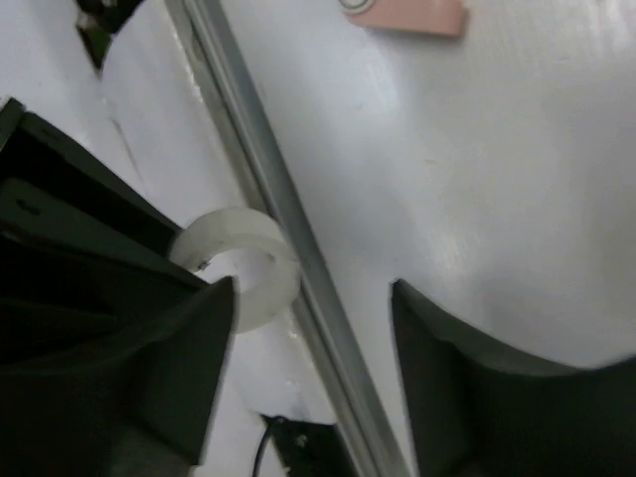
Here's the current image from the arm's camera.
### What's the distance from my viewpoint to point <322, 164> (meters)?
Maybe 0.282 meters.

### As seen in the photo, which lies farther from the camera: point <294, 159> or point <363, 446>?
Point <363, 446> is further.

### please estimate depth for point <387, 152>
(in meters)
Around 0.250 meters.

